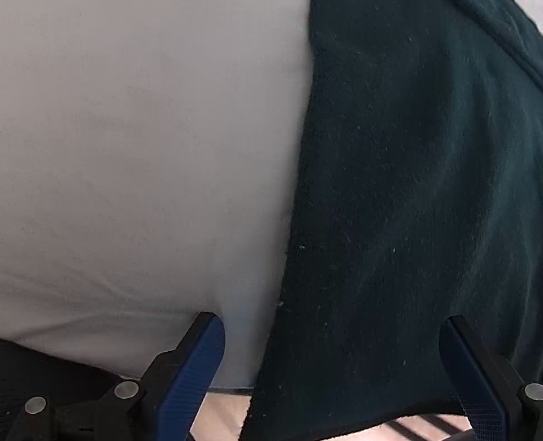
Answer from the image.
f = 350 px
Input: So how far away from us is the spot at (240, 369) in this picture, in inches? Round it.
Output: 5 in
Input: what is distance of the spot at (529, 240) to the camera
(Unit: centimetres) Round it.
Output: 21 cm
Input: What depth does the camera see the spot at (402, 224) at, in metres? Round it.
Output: 0.15 m
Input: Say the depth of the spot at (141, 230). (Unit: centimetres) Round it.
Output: 12 cm
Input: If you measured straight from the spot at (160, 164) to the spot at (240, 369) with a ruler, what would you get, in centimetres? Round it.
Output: 8 cm
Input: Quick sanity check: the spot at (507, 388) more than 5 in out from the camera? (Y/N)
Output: N
